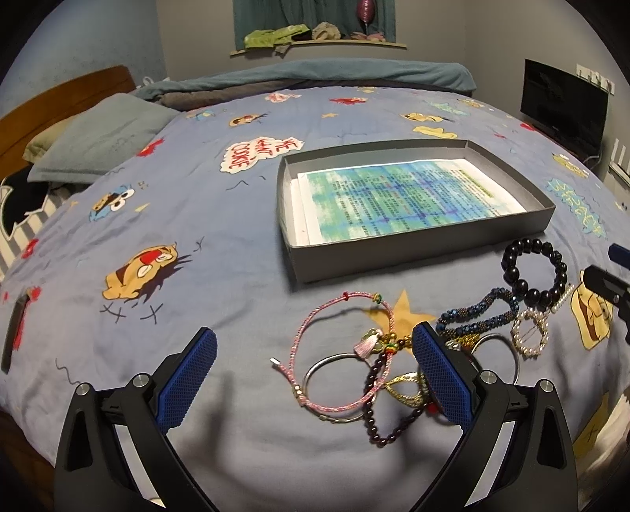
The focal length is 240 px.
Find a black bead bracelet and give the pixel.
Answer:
[536, 274]

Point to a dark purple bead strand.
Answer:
(374, 418)

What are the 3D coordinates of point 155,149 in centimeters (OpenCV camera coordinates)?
(-44.4, -30.9, 51.5)

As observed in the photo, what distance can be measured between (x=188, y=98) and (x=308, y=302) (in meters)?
1.24

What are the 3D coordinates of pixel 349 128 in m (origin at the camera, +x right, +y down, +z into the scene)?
(0.071, -0.272, 0.447)

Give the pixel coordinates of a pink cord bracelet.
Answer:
[301, 339]

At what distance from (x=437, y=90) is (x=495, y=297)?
1268 mm

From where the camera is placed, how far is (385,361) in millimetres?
143

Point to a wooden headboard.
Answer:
[67, 91]

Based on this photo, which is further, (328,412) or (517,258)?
(517,258)

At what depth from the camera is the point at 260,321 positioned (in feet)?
0.54

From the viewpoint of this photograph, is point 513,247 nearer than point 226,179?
Yes

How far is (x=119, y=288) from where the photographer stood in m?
0.20

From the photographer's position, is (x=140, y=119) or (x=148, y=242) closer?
(x=148, y=242)

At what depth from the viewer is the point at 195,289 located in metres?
0.19

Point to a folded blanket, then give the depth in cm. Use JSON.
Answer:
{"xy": [315, 77], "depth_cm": 91.2}

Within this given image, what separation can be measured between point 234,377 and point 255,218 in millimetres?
169

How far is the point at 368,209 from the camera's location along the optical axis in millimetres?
245

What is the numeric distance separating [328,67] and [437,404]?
4.217 ft

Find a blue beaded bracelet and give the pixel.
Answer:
[477, 313]

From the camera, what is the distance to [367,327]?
0.520ft

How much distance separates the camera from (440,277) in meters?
0.17

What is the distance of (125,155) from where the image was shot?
0.49 m
